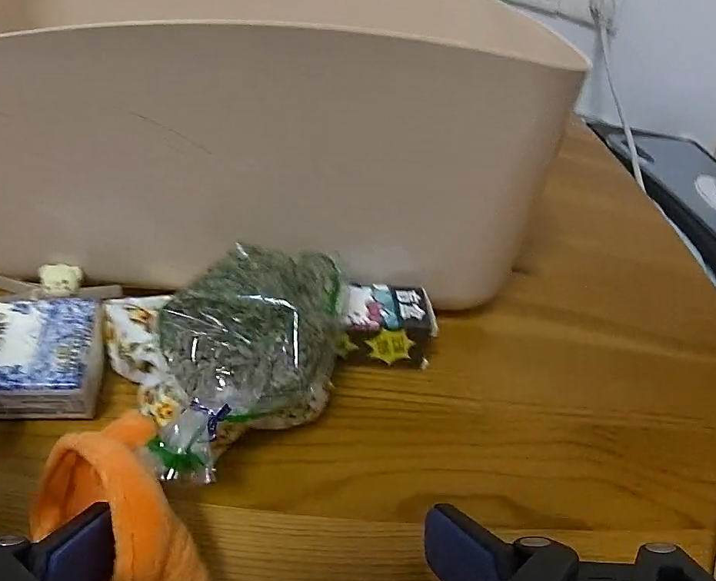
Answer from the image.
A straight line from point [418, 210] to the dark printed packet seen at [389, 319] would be 0.040 m long.
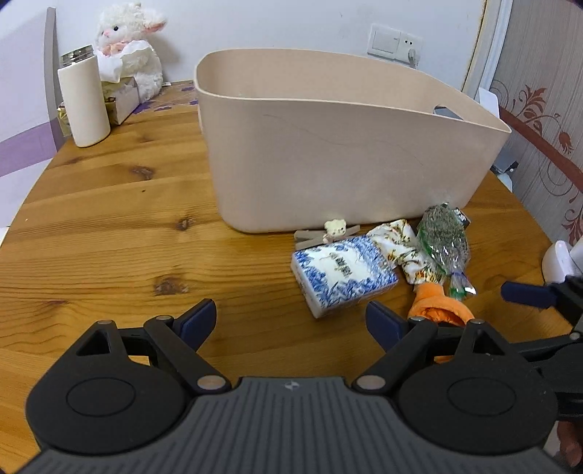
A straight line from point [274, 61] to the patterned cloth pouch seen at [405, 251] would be 0.259 m long.
